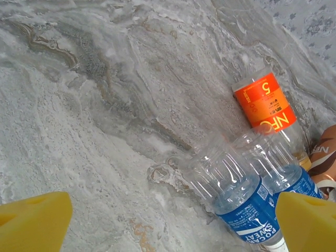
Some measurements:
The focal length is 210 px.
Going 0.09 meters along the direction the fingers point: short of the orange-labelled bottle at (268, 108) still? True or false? True
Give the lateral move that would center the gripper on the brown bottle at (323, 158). 0.235 meters to the right
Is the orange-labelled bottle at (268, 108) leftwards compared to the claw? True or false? False
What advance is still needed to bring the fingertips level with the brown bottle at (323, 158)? 0.200 meters
